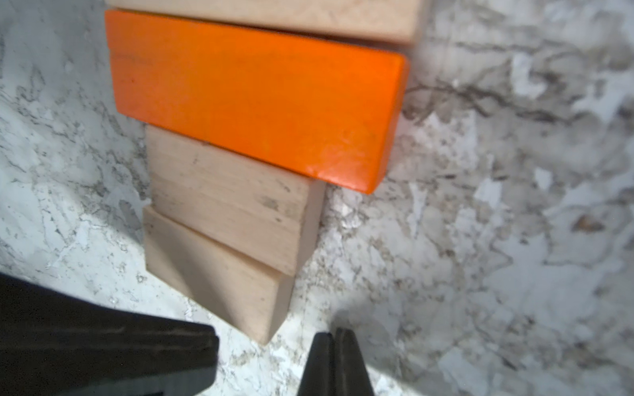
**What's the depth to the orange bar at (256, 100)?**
Approximately 0.068 m.

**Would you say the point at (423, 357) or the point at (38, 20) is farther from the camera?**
The point at (38, 20) is the more distant one.

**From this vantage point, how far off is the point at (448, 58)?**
Roughly 0.059 m.

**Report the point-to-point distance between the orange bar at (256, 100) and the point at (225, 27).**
That's roughly 0.018 m.

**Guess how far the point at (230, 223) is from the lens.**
0.082 m, roughly.

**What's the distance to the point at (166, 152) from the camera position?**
0.085 m from the camera.

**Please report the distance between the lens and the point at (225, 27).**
About 0.066 m.

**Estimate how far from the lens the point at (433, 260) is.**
It's about 0.074 m away.

